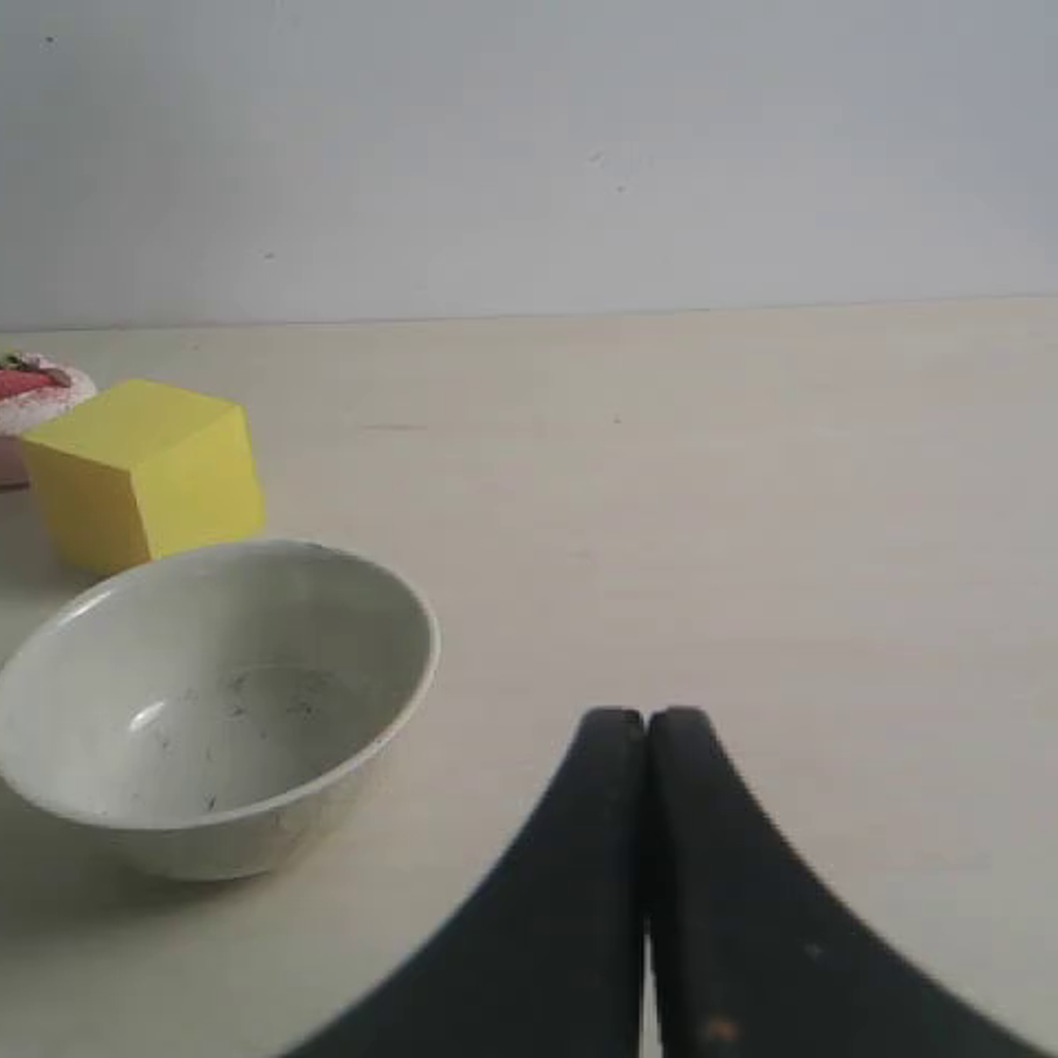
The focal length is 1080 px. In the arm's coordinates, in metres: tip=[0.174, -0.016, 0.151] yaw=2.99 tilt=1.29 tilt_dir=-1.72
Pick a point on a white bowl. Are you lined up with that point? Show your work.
White bowl: at (210, 706)
Going straight down, the gripper lands: below the picture
Gap right in the picture ~ -0.140 m
Gap up in the picture ~ 0.175 m
Picture right, in the arm's axes = (cos(yaw), sin(yaw)) = (cos(2.99), sin(2.99)) = (-0.989, 0.151)
Picture up, in the arm's axes = (-sin(yaw), cos(yaw)) = (-0.151, -0.989)
Move = gap right * picture right + gap up * picture up = -0.140 * (-0.989, 0.151) + 0.175 * (-0.151, -0.989) = (0.112, -0.194) m
Target = tip + move = (0.174, -0.016) + (0.112, -0.194) = (0.286, -0.210) m
Length of the move = sqrt(0.112**2 + (-0.194)**2) = 0.224 m
Lined up (within 0.02 m)? 0.224 >= 0.02, so no
